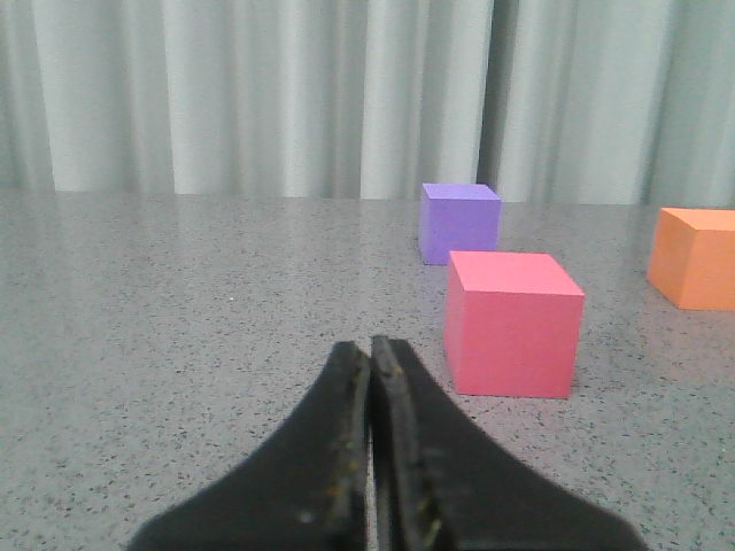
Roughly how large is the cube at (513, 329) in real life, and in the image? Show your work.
True size ≈ 8.2 cm
Endpoints: (510, 395), (517, 252)
Size in the image = √((517 − 510)² + (395 − 252)²) = 143 px
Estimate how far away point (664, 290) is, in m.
0.44
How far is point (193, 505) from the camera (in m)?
0.06
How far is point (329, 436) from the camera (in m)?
0.08
